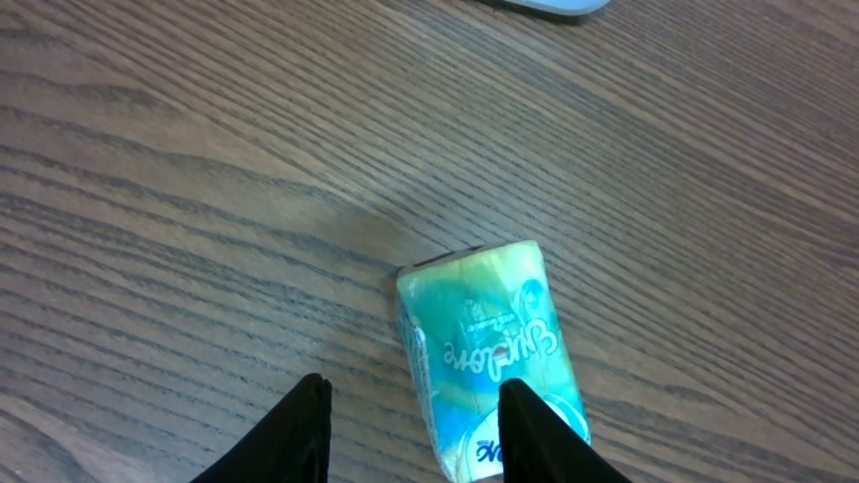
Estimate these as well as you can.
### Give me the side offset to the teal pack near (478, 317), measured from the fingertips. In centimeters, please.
right 1.7

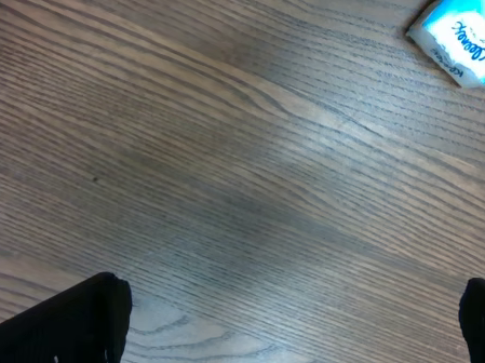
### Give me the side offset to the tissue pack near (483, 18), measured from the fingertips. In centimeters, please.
right 10.3

